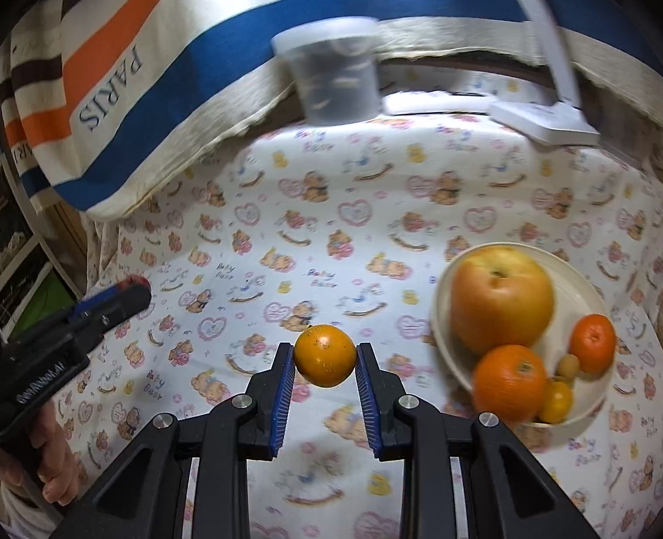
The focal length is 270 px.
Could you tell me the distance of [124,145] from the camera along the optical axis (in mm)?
226

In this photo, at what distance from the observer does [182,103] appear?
0.639ft

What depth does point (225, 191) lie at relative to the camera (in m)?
0.296

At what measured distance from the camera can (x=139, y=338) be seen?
0.855 feet

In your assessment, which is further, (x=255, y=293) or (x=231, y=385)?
(x=255, y=293)

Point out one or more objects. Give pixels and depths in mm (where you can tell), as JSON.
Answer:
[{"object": "lidded plastic tub", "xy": [334, 74], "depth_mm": 197}, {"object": "white desk lamp", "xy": [543, 117]}, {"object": "large yellow-red apple", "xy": [502, 292], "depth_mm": 140}, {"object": "plate", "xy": [563, 305]}, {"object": "small yellow fruit", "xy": [556, 401]}, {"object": "small orange fruit", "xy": [325, 355], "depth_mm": 109}]

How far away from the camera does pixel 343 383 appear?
196 mm

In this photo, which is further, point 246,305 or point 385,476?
point 246,305

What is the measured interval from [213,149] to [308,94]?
0.360 ft

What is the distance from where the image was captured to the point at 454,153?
0.675 feet

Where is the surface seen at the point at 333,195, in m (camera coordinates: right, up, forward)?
(0.003, 0.077, 0.270)

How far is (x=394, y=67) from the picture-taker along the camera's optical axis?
0.257m

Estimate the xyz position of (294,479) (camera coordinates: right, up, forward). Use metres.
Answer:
(-0.025, -0.145, 0.142)

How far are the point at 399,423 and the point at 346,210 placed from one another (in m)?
0.235

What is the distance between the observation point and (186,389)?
0.675ft

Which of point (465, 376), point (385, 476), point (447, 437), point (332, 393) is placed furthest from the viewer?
point (332, 393)

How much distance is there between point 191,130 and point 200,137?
0.013 meters

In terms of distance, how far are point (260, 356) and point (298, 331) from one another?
0.140 ft
